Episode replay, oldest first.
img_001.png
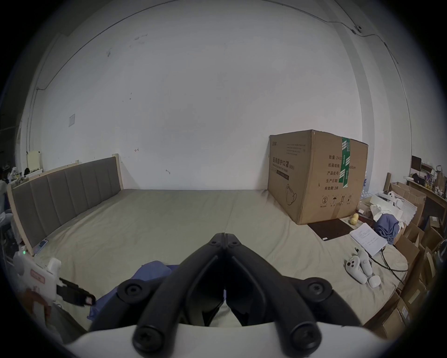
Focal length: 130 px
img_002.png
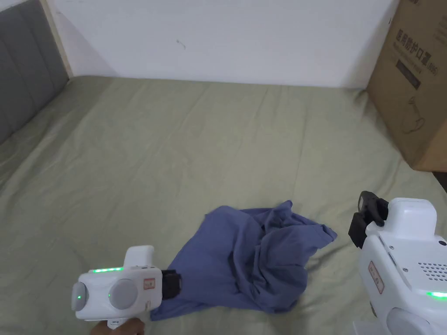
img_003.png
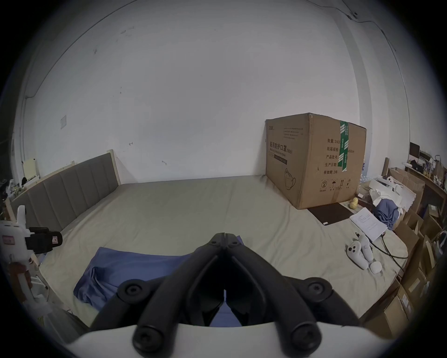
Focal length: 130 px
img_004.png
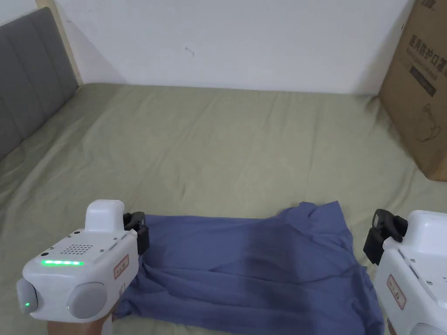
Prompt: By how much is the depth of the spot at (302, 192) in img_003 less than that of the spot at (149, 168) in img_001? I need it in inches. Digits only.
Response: 21.7

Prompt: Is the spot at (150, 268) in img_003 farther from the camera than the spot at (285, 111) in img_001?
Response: no

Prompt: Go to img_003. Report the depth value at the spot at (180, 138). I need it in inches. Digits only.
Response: 42.2

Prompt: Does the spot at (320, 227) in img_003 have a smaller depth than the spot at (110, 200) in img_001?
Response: yes

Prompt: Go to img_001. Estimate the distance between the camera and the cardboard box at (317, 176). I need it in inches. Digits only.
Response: 21.7

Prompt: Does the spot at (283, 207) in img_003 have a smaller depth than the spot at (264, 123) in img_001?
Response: yes

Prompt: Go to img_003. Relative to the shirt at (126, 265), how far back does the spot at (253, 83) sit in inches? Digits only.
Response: 23.5

